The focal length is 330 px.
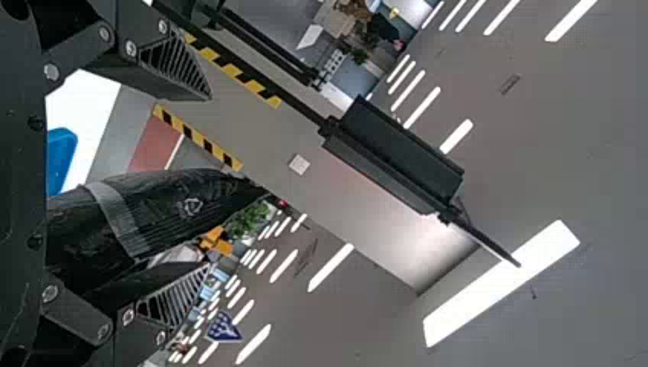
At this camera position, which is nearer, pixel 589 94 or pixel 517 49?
pixel 589 94

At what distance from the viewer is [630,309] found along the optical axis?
4.871 feet

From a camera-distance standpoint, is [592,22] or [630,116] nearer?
[630,116]

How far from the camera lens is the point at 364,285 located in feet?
12.939

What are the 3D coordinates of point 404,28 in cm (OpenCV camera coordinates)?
(291.0, -562.3, 1206.2)

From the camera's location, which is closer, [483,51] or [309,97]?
[309,97]

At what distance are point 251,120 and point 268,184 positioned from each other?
51.0 cm

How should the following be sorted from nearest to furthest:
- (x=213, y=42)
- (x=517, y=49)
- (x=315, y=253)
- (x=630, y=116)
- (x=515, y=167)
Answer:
(x=213, y=42) → (x=630, y=116) → (x=515, y=167) → (x=517, y=49) → (x=315, y=253)

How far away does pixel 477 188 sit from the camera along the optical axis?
311.0 cm

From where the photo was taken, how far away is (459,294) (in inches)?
97.42

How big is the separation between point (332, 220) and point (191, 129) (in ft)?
4.189

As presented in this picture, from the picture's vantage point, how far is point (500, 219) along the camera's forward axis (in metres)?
2.593

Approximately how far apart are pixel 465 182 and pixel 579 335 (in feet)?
6.368

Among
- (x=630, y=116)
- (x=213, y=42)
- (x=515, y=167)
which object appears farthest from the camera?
(x=515, y=167)

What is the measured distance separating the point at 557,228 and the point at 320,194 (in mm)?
1588

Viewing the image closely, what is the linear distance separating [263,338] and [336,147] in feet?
18.411

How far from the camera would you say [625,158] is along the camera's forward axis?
195.7 cm

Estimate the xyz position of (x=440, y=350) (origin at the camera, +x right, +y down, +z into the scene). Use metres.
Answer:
(0.811, 1.184, 2.295)

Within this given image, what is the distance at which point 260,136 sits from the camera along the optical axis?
2407 millimetres

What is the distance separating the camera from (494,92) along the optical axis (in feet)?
13.061

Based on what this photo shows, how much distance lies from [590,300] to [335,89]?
12.220 metres

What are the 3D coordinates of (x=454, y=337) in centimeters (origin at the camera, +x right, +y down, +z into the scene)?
(89.4, 107.2, 226.2)

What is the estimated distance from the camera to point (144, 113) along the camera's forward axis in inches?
103.39
